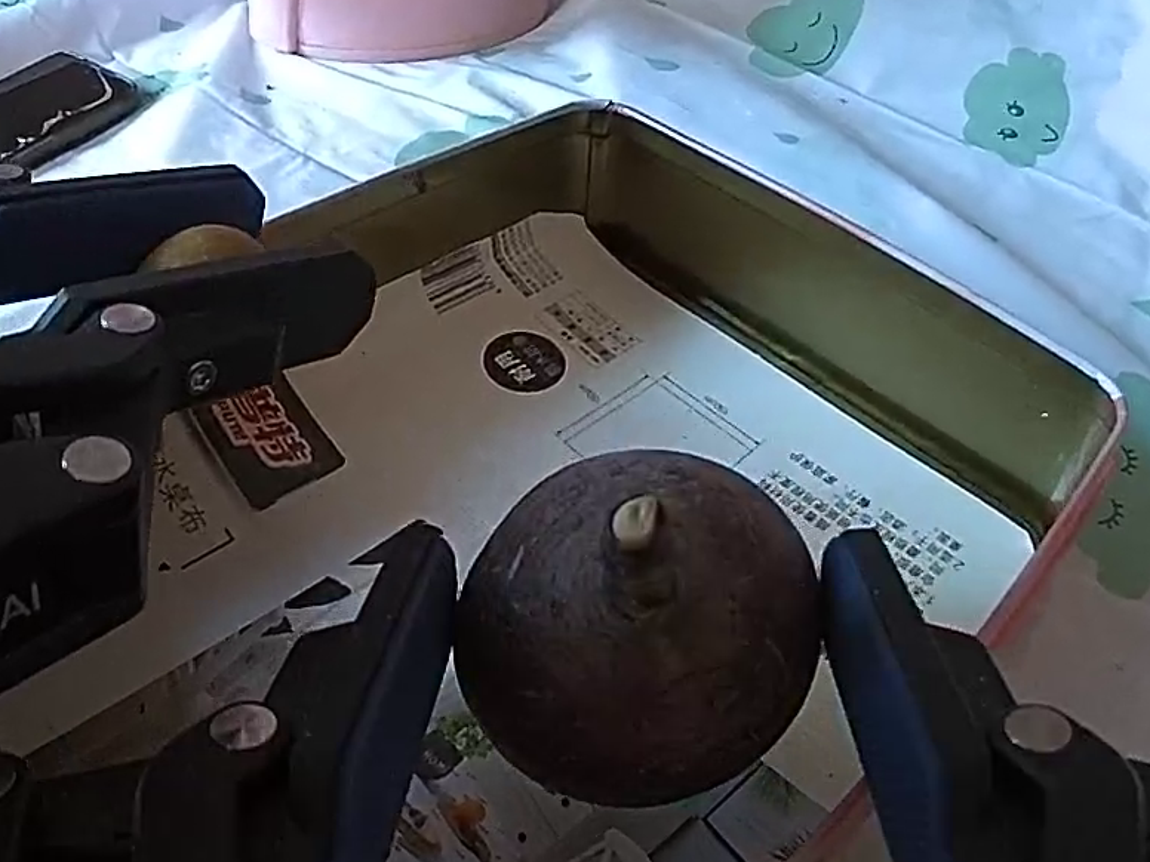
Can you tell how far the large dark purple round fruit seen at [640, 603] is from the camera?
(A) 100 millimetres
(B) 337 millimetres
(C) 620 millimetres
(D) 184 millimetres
A

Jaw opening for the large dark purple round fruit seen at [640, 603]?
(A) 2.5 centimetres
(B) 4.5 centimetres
B

